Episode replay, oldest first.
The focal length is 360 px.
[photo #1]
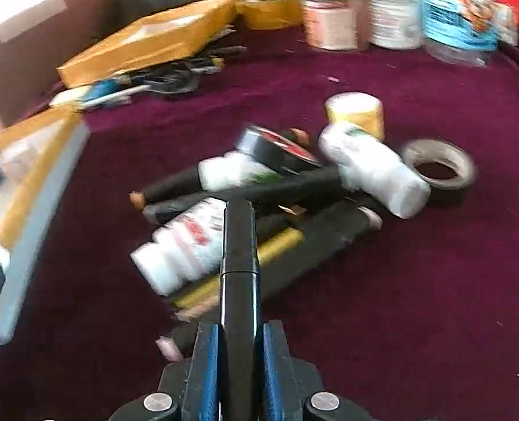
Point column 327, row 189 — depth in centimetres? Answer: I'd estimate 22.0 cm.
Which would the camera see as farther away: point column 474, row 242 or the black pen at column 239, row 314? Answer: I'd go with point column 474, row 242.
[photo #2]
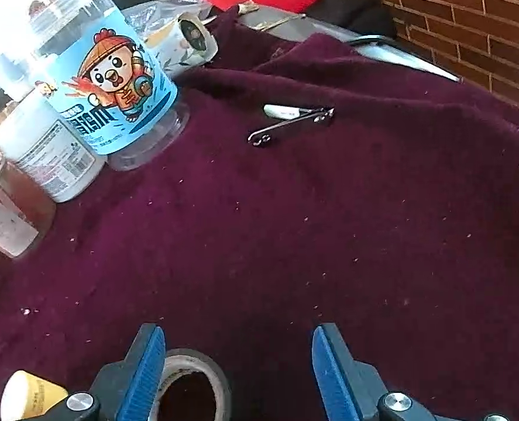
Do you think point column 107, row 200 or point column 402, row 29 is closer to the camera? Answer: Point column 107, row 200 sits closer.
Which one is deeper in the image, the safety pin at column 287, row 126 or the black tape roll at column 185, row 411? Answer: The safety pin.
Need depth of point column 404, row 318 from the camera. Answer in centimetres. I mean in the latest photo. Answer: Depth: 14.2 cm.
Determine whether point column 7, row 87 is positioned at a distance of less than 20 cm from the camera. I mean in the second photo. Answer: nope
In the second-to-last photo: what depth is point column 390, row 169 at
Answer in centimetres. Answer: The depth is 21.8 cm.
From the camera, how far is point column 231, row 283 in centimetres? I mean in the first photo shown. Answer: 12.3 cm.
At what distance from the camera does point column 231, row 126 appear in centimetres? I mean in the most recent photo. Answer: I'd say 27.7 cm.
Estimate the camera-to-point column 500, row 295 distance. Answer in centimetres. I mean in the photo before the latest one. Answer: Looks like 17.3 cm.
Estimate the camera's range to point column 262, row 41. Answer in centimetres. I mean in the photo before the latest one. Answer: About 51.8 cm from the camera.
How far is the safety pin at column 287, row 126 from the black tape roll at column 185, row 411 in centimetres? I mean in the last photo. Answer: 19.2 cm or so.
